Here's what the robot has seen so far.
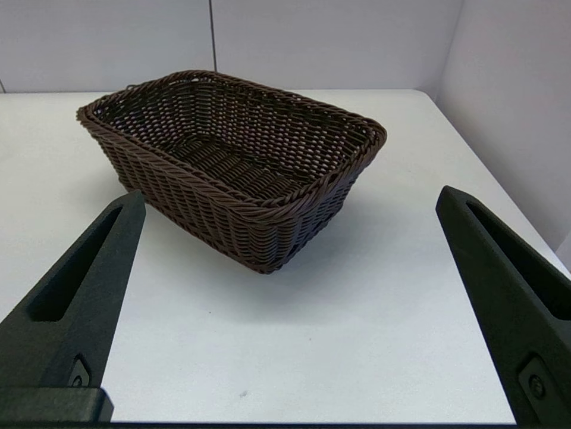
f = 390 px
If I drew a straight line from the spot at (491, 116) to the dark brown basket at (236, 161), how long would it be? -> Best guess: 36.1 centimetres.
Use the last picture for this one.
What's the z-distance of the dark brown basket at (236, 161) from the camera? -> Roughly 49.9 centimetres from the viewpoint.
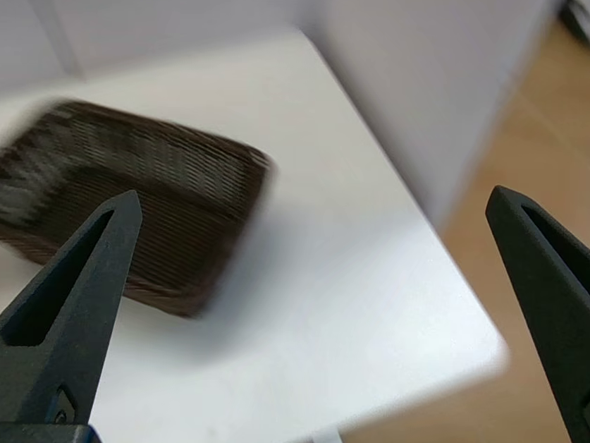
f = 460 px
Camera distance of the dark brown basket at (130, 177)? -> I'd say 58.1 centimetres.
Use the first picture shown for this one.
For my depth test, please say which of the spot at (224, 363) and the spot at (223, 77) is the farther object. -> The spot at (223, 77), by depth.
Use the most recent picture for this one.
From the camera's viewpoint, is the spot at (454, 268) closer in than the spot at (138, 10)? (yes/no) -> Yes
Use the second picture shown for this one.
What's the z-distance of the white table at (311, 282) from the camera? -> The camera is 51.4 centimetres from the white table at (311, 282).
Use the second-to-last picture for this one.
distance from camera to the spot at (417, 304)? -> 33.7 centimetres from the camera.
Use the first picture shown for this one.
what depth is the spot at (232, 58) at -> 66.8 centimetres or so.
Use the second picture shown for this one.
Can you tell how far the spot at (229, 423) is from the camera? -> Roughly 43.2 centimetres.
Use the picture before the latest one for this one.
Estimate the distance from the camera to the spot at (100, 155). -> It's roughly 52.2 centimetres from the lens.
